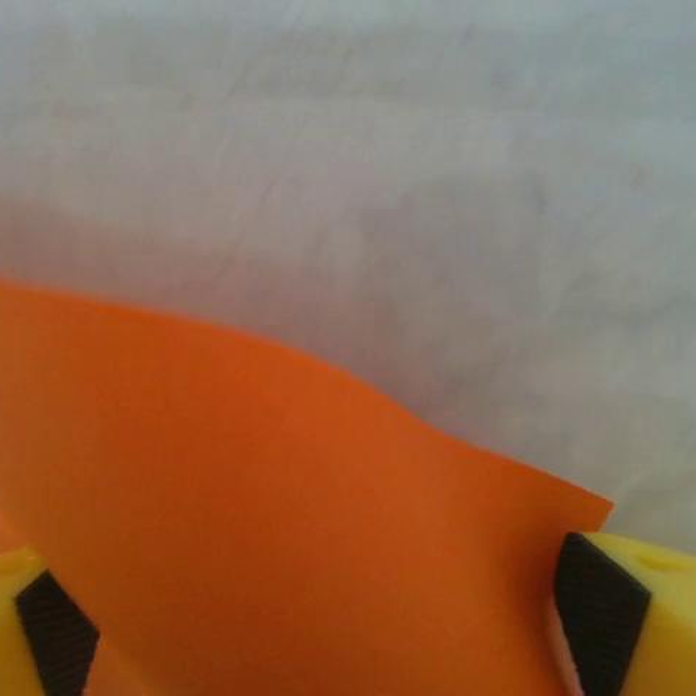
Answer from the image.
The three-part move needed to put the fingertips on the paper at pixel [270, 493] is nine millimetres to the left, fourteen millimetres up and one millimetre forward.
